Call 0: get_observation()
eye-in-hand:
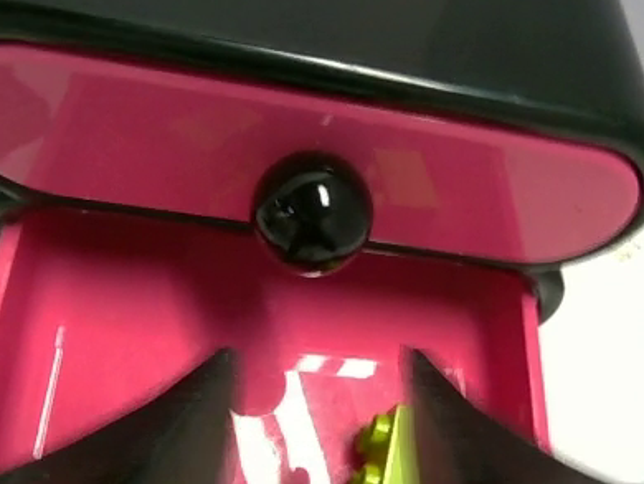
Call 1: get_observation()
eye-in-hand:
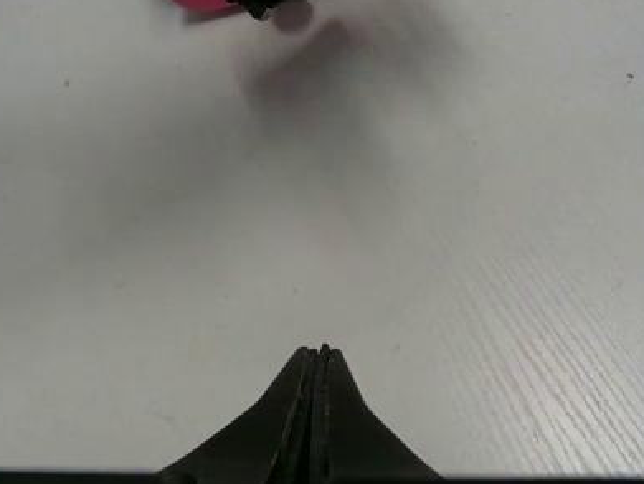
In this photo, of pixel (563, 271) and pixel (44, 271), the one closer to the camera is pixel (563, 271).
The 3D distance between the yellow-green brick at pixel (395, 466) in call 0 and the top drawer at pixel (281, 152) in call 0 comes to 101 millimeters.
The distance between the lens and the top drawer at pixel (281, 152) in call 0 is 165 millimeters.
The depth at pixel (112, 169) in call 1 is 468 millimeters.
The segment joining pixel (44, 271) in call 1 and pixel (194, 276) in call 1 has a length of 119 millimeters.
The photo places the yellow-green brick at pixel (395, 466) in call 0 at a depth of 193 millimeters.
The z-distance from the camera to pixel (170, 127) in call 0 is 159 millimeters.
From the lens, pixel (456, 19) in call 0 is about 166 millimeters away.
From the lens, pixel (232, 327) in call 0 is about 224 millimeters away.
